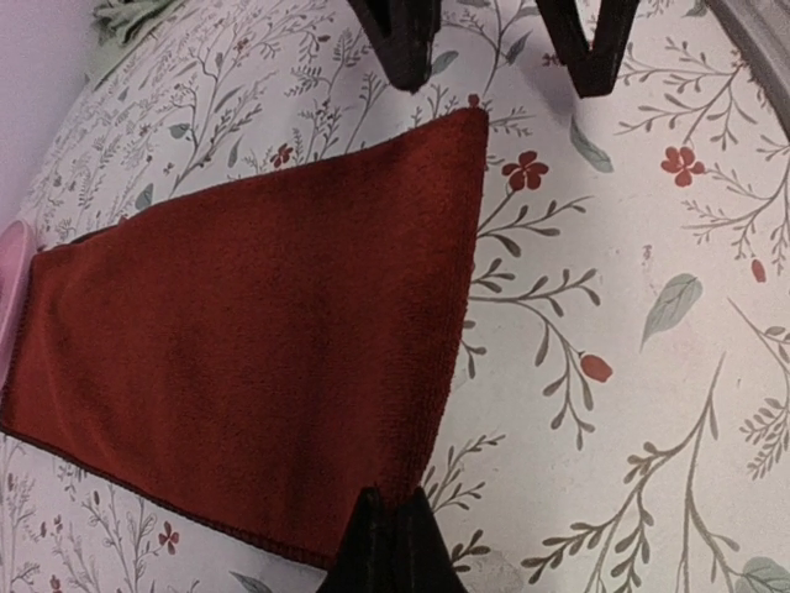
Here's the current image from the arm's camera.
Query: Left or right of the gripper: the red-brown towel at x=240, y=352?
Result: In the photo, the red-brown towel at x=240, y=352 is found to the left of the gripper.
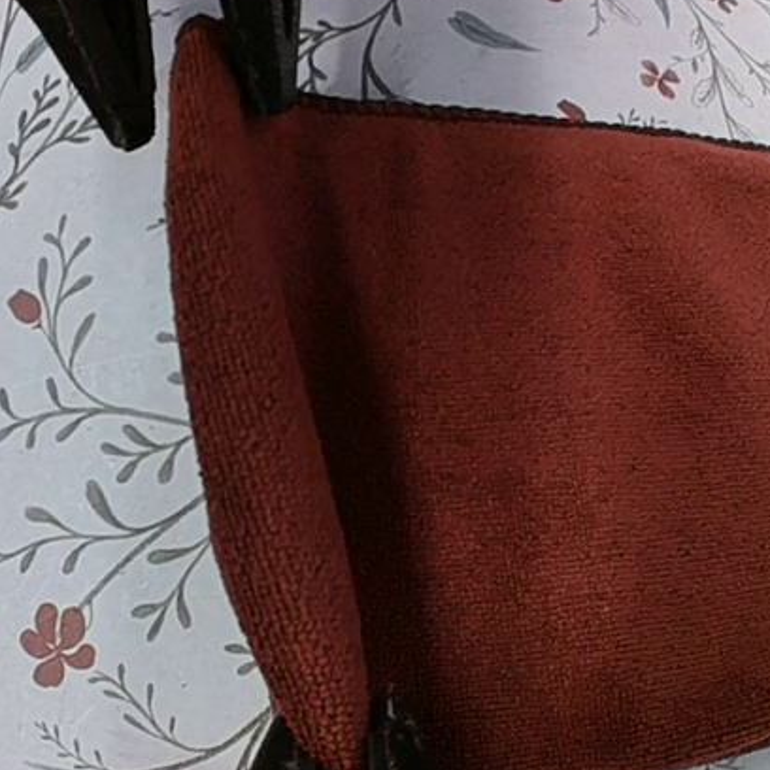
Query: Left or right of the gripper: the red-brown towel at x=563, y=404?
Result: In the photo, the red-brown towel at x=563, y=404 is found to the right of the gripper.
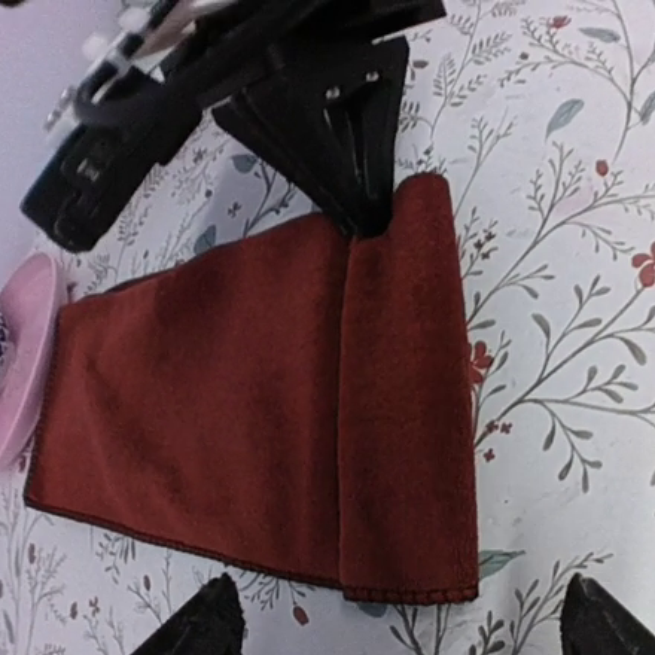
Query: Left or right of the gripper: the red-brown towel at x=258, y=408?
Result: In the photo, the red-brown towel at x=258, y=408 is found to the left of the gripper.
